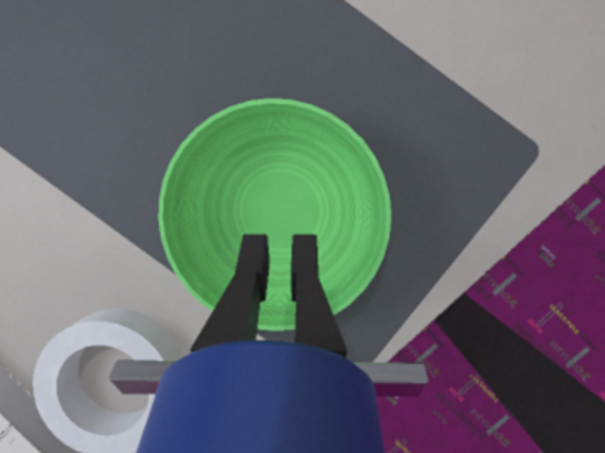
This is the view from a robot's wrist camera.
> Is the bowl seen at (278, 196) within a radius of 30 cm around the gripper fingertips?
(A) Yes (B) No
(A)
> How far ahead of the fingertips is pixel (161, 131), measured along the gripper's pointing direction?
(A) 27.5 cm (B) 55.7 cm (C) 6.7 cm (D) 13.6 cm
(D)
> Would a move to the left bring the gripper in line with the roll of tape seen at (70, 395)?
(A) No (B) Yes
(B)
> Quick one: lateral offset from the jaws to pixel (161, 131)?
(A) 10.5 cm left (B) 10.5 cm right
(A)
